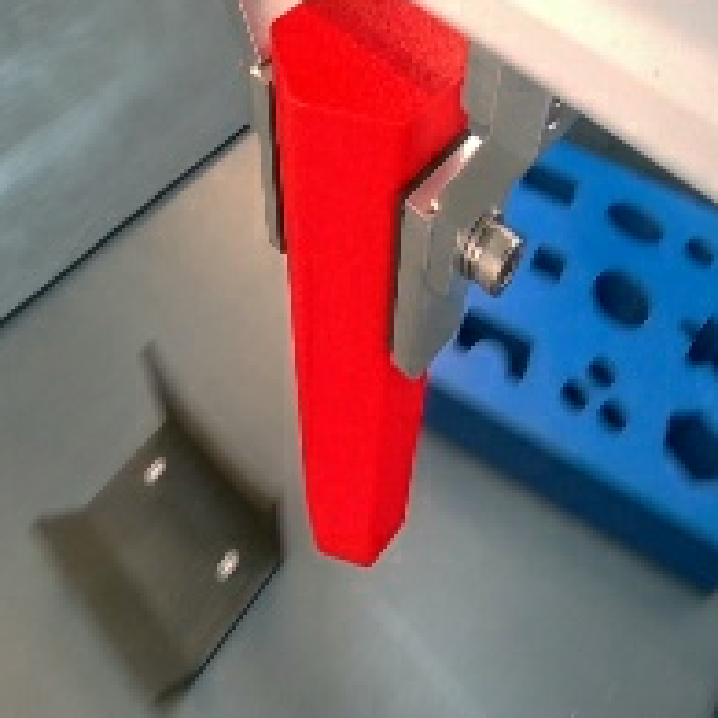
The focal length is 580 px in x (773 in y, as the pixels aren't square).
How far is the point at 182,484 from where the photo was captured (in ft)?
1.294

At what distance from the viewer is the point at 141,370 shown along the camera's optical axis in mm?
442

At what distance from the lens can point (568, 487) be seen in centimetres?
39.6

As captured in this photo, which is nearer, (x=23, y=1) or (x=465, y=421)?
(x=465, y=421)

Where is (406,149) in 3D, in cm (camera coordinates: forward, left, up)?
(11.1, -0.9, 3.0)

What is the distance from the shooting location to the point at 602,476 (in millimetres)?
374

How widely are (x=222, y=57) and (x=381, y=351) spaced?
1.612 feet

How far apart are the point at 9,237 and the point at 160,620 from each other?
10.67 inches

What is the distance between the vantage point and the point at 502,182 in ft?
0.336

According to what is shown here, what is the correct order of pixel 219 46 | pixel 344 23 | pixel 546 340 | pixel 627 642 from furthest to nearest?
1. pixel 219 46
2. pixel 546 340
3. pixel 627 642
4. pixel 344 23

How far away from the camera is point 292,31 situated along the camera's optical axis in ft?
0.400

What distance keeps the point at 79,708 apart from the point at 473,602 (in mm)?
253

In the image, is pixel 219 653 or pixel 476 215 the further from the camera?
pixel 219 653

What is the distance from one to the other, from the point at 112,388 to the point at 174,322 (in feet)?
0.210

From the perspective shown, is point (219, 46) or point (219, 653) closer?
point (219, 653)

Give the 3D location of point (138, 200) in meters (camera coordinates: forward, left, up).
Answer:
(0.510, 0.198, 0.107)

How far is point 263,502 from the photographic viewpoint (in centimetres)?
33.4

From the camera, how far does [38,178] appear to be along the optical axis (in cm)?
46.3

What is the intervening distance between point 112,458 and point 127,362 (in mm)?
64

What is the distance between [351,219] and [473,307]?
0.319 metres

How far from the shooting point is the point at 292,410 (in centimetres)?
43.6

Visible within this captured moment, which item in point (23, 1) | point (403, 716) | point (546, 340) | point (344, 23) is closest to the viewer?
point (344, 23)

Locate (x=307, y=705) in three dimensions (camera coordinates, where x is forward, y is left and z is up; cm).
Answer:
(34.4, 3.2, -15.9)
